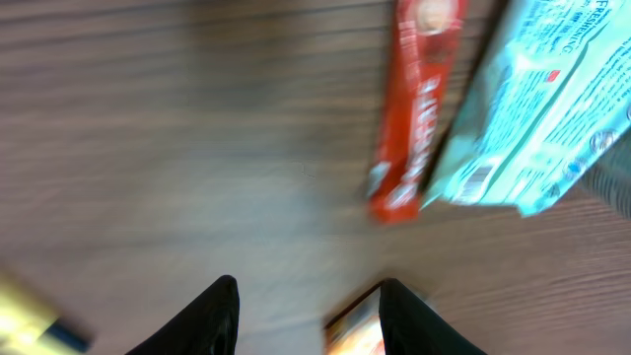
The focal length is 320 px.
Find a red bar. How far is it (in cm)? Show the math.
Location: (414, 109)
Endpoints: (384, 103), (439, 114)
Size in pixels = sqrt((439 - 384)**2 + (114 - 103)**2) = 56 px
True size ~ 2.7 cm
Distance from the camera = focal length * true size / size in pixels = 320 * 2.7 / 56 = 15.4 cm
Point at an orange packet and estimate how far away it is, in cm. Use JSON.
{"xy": [357, 330], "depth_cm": 23.0}
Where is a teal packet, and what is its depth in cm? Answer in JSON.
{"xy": [537, 109], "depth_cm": 13.7}
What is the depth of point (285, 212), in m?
0.178
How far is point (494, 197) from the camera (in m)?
0.168
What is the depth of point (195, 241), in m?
0.180
